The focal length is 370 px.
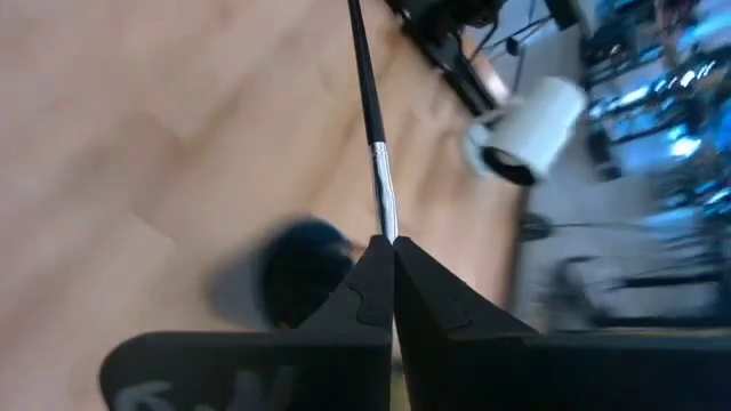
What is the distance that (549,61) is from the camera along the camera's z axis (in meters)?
3.720

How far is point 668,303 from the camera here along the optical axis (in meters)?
2.858

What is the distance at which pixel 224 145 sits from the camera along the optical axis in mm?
356

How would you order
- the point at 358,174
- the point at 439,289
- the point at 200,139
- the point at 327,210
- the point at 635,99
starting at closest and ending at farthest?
the point at 439,289 → the point at 200,139 → the point at 327,210 → the point at 358,174 → the point at 635,99

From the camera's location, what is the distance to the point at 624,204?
169.45 inches

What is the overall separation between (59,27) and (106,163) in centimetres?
11.1

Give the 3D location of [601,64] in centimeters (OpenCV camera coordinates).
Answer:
(271.9, -162.3, 416.6)

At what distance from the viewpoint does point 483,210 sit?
2.142 feet

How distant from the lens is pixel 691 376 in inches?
1.38

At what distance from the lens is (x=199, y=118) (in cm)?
34.4

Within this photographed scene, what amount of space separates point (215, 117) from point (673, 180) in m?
4.836

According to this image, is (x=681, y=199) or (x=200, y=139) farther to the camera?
(x=681, y=199)

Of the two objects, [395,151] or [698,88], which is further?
[698,88]

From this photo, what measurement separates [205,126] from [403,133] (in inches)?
11.42

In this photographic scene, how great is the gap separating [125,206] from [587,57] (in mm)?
5261

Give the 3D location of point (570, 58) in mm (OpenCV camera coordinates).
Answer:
(2394, -1706, 4214)

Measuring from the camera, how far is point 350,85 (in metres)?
0.489
